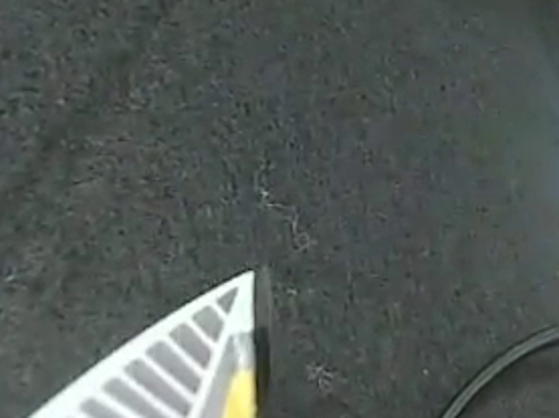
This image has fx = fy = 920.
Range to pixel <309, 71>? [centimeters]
23.2 centimeters
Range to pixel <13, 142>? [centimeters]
18.5 centimeters
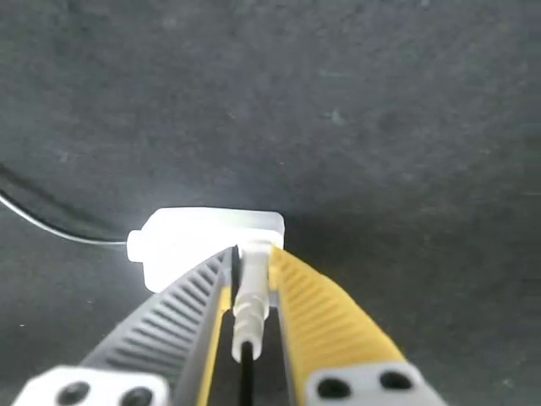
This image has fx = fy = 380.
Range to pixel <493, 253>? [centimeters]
13.7 centimeters
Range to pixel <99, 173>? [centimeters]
15.2 centimeters
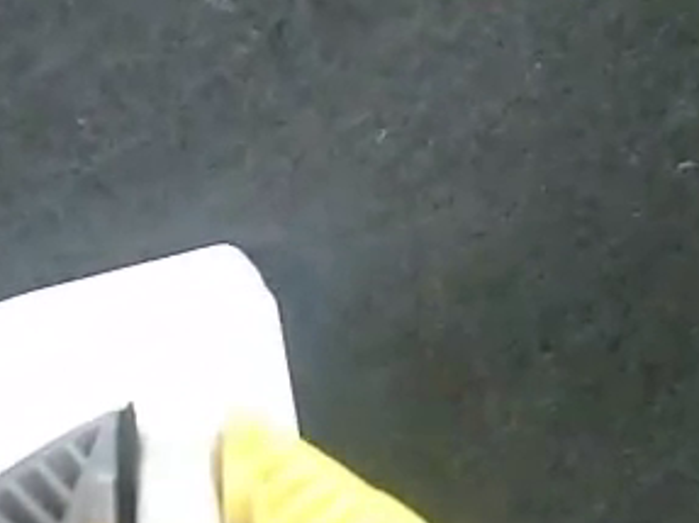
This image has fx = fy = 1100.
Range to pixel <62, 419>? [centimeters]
14.2 centimeters
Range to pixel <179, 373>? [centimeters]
14.2 centimeters
